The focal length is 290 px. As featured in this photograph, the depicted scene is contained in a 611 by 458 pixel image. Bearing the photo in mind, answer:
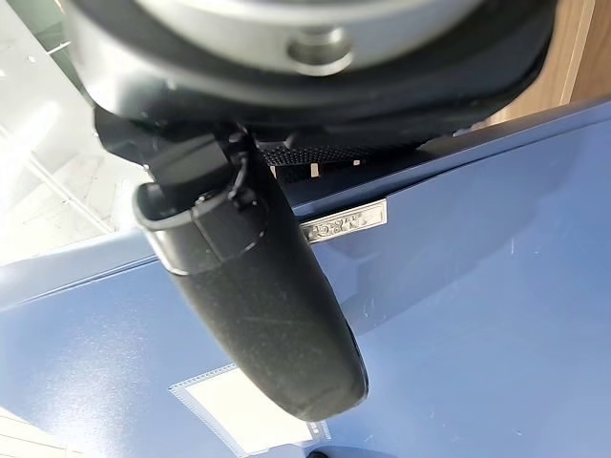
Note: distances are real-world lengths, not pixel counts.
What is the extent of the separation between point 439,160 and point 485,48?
44 millimetres

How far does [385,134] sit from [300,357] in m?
0.06

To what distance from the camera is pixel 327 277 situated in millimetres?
112

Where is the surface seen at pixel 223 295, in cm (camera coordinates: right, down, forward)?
(-1.9, 1.3, 6.6)

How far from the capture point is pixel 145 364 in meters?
0.13

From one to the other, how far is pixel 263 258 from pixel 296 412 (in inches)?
2.12

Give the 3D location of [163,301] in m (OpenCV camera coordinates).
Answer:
(-0.053, 0.024, 0.110)

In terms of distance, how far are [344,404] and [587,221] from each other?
0.353 feet

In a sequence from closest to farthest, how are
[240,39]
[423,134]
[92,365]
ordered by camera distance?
[240,39], [423,134], [92,365]

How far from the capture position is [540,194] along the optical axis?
3.86 inches

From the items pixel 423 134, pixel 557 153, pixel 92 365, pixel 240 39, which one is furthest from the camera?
pixel 92 365

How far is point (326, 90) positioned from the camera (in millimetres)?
51

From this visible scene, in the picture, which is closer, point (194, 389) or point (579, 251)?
point (579, 251)

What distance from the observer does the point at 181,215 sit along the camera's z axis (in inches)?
2.29

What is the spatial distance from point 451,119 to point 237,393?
0.16 meters

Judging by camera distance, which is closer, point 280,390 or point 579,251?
point 280,390

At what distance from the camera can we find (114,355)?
0.12 m

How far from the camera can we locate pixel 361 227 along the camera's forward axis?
10.1 centimetres

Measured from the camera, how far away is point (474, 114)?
61 millimetres

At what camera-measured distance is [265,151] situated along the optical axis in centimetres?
7.0

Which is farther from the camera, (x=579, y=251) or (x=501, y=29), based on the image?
(x=579, y=251)

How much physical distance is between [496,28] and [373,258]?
7.4 cm

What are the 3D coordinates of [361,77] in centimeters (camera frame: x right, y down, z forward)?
(1.0, -2.8, 5.1)
